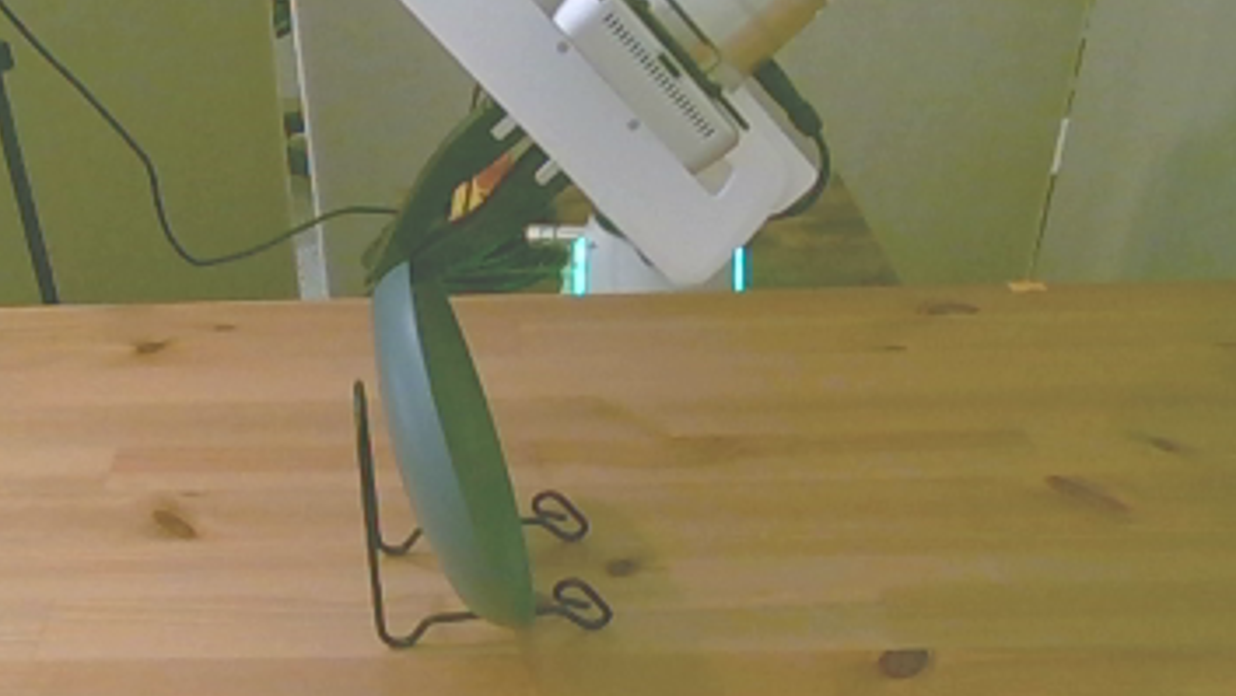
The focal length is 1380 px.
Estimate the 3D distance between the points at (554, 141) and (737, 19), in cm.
9.1
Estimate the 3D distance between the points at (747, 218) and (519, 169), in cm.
10.2
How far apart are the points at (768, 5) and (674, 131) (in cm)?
6.8
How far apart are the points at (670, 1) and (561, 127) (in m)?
0.071
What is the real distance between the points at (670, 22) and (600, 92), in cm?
4.1
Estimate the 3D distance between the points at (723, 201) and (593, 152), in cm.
6.2
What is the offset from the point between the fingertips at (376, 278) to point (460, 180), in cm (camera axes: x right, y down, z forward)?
3.8, -4.0, -2.9
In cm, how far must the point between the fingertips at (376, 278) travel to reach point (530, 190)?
8.2
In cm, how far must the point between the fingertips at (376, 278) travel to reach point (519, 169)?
8.4
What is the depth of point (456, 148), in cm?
59.6
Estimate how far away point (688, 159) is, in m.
0.593
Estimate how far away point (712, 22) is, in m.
0.542
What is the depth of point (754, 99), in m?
0.595
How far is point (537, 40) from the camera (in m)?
0.568
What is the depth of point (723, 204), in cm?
59.9
